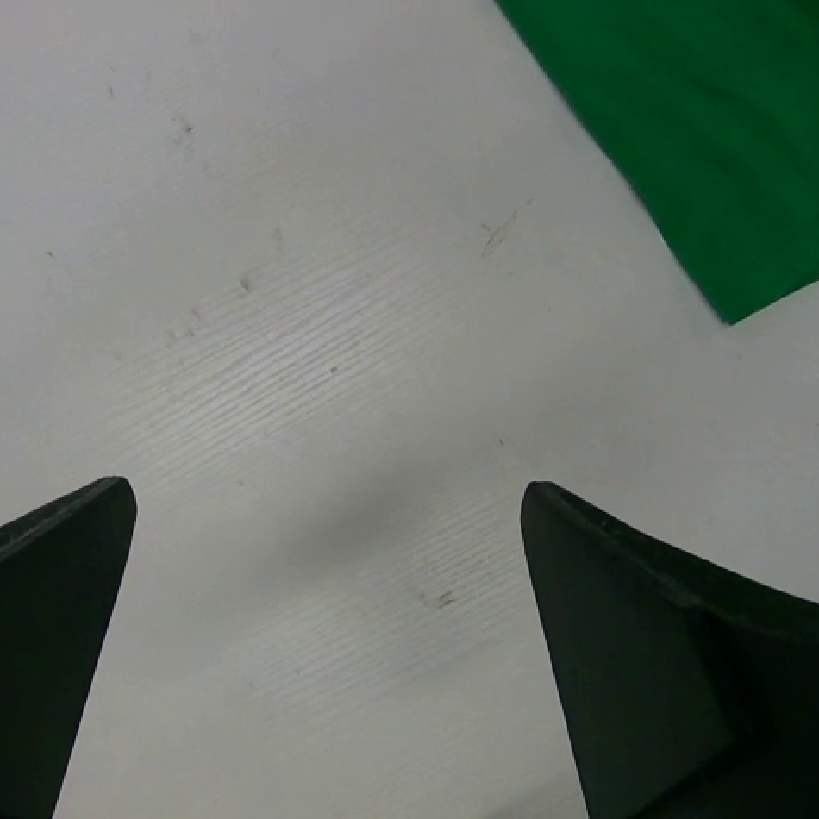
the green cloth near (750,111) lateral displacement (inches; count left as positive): -8.2
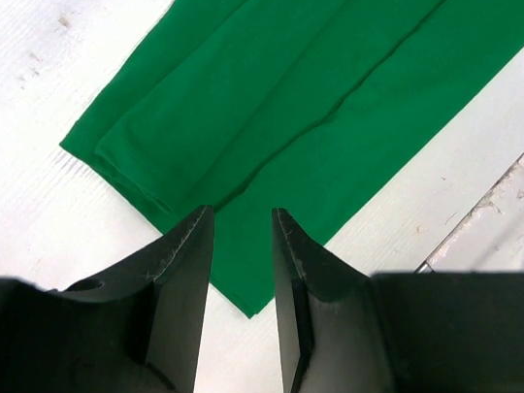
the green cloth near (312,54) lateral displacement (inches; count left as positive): -1.8
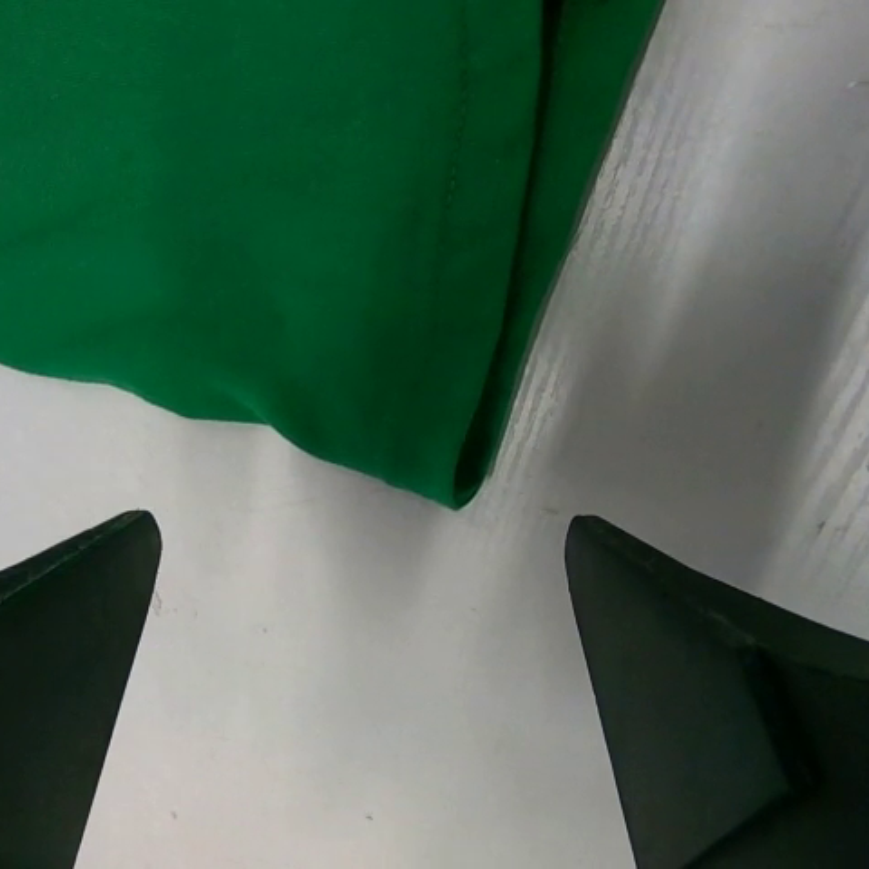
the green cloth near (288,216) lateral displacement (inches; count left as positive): 0.7
